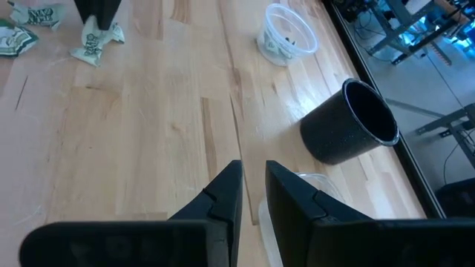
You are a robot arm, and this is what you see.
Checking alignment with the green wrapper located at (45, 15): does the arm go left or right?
Aligning the TCP with the green wrapper located at (45, 15) requires a shift to the left.
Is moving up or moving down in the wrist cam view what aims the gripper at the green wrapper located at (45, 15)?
As shown by the wrist cam, the gripper reaches the green wrapper located at (45, 15) in aim by moving up.
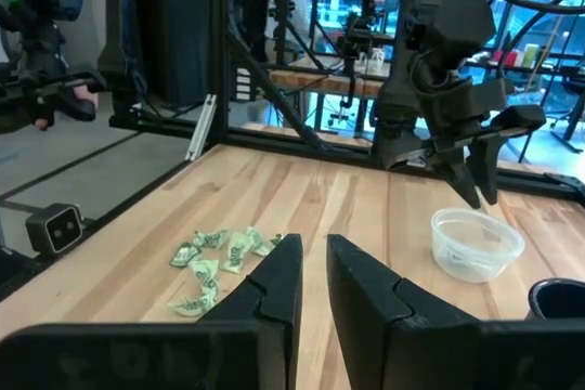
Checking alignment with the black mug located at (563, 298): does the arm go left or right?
Aligning the TCP with the black mug located at (563, 298) requires a shift to the right.
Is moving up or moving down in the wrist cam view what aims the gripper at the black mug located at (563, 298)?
As shown by the wrist cam, the gripper reaches the black mug located at (563, 298) in aim by moving down.
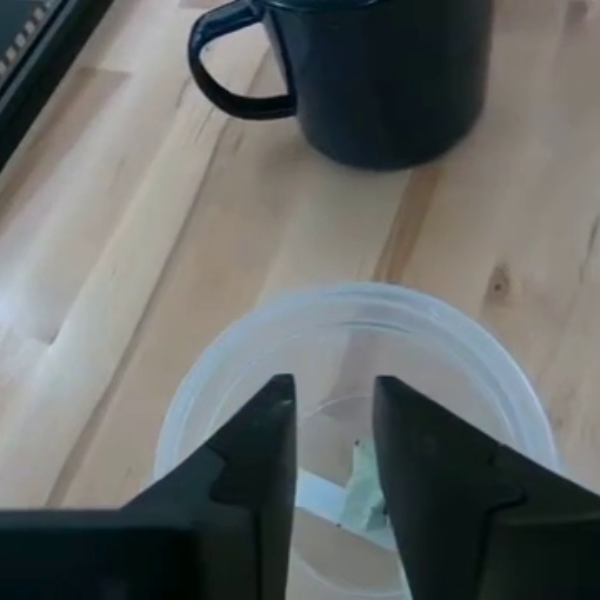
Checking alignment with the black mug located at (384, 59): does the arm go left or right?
Aligning the TCP with the black mug located at (384, 59) requires a shift to the right.
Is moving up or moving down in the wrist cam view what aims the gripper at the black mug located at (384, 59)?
As shown by the wrist cam, the gripper reaches the black mug located at (384, 59) in aim by moving up.
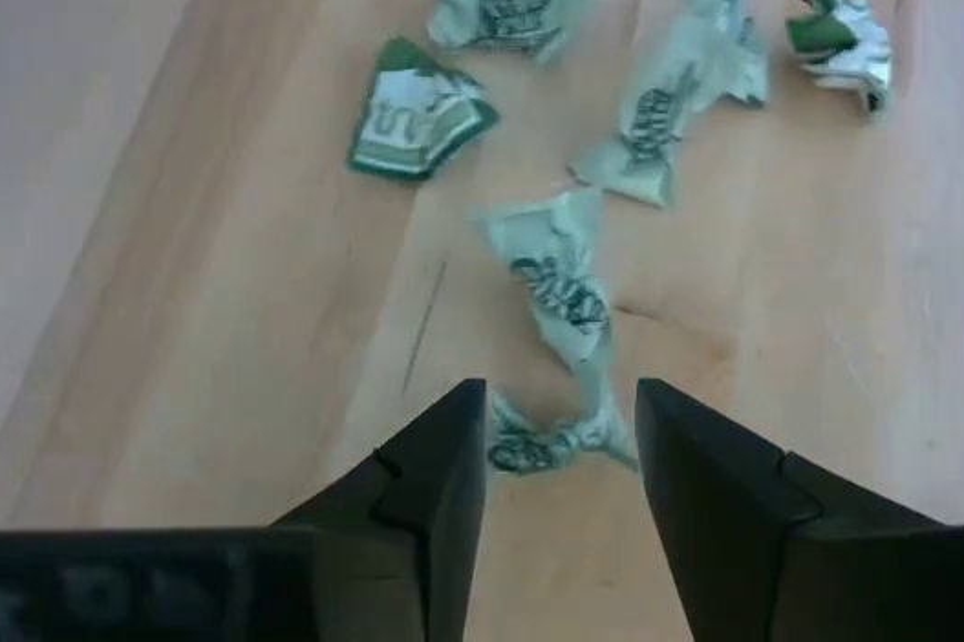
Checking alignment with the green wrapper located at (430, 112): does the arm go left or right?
Aligning the TCP with the green wrapper located at (430, 112) requires a shift to the left.
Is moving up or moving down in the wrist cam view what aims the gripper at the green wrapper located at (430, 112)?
As shown by the wrist cam, the gripper reaches the green wrapper located at (430, 112) in aim by moving up.
